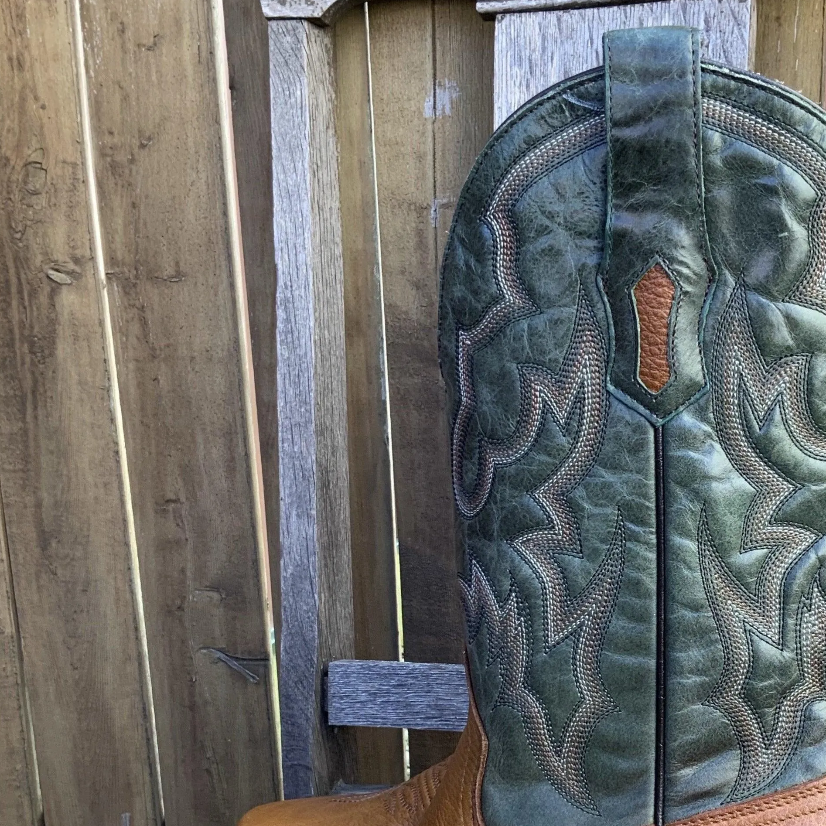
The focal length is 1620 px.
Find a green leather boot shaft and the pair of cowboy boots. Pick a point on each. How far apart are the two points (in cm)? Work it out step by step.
Green leather boot shaft: at (728, 418), depth: about 55.8 cm
Pair of cowboy boots: at (617, 654), depth: about 57.6 cm
Offset across the image: about 9.0 cm
Depth offset = 57.6 - 55.8 = 1.8 cm
Straight-line distance = sqrt(offset across the image^2 + depth offset^2) = sqrt(9.0^2 + 1.8^2) = 9.2 cm
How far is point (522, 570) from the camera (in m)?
0.586
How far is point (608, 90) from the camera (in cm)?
53.3
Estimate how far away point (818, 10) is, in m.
0.795
